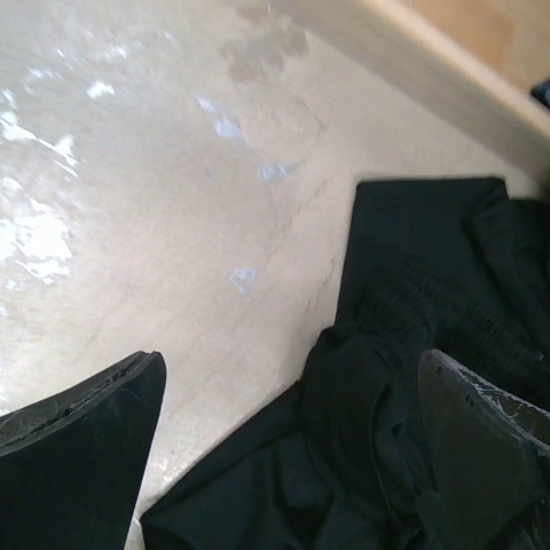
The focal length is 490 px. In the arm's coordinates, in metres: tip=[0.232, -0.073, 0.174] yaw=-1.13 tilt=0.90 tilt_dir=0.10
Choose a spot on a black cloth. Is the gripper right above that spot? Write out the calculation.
Black cloth: pixel (313, 481)
Where the gripper would land: (196, 320)
Offset right in the image ≈ 0.070 m
Offset up in the image ≈ -0.102 m
Image right, in the arm's axes = (cos(yaw), sin(yaw)) = (cos(-1.13), sin(-1.13)) = (0.427, -0.904)
Image up, in the arm's axes = (-sin(yaw), cos(yaw)) = (0.904, 0.427)
Move = offset right × image right + offset up × image up = 0.070 × (0.427, -0.904) + (-0.102) × (0.904, 0.427) = (-0.062, -0.107) m
New position = tip + move = (0.232, -0.073) + (-0.062, -0.107) = (0.170, -0.180) m
Length of the move = √((-0.062)² + (-0.107)²) = 0.124 m
Lined up (within 0.02 m)? 0.124 ≥ 0.02, so no
